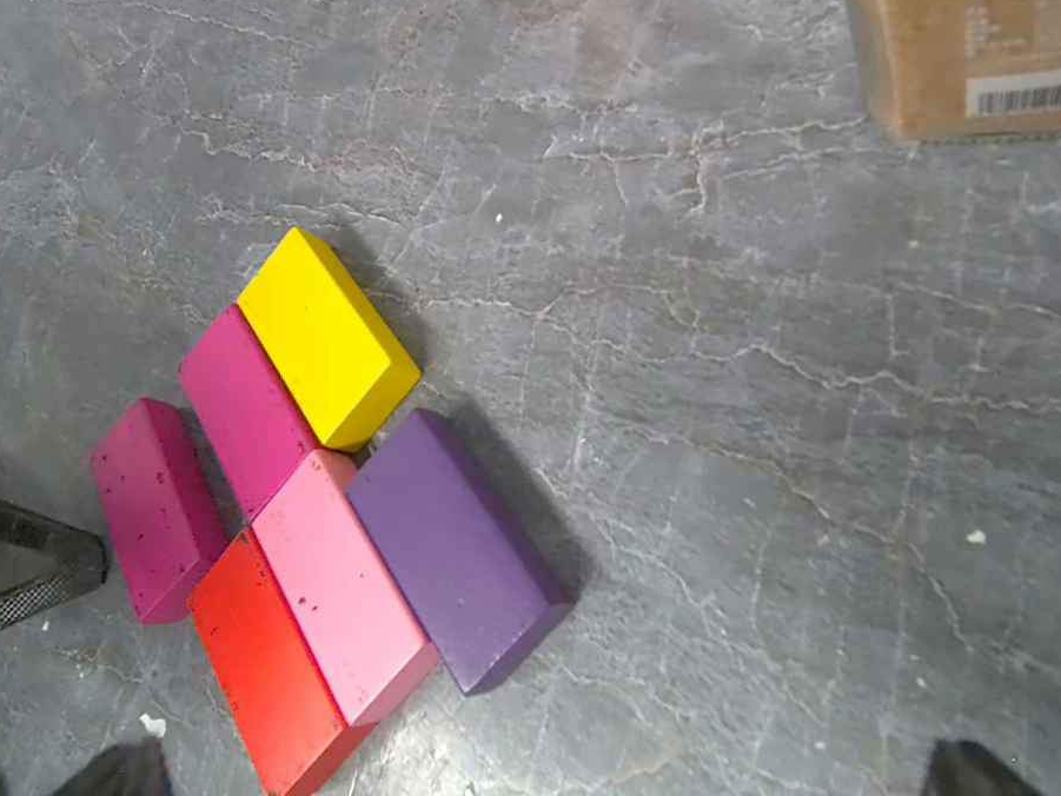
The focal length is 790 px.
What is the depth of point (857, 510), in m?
0.164
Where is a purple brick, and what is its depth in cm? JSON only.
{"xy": [486, 596], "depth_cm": 18.1}
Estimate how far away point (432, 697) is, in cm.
19.7
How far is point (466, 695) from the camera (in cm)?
17.9
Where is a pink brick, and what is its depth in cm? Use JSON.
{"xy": [164, 523], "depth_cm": 23.5}
